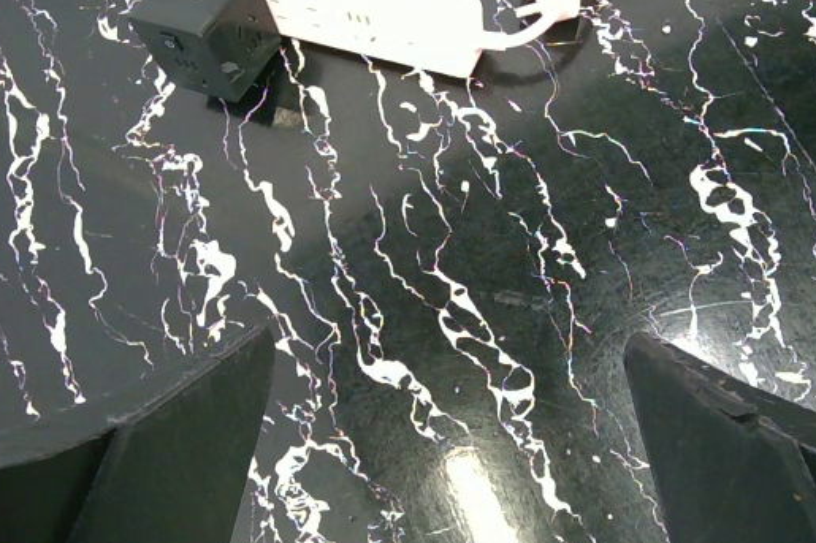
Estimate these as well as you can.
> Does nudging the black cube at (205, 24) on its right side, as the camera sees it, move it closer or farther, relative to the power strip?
farther
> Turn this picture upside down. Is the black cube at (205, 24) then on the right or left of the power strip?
right
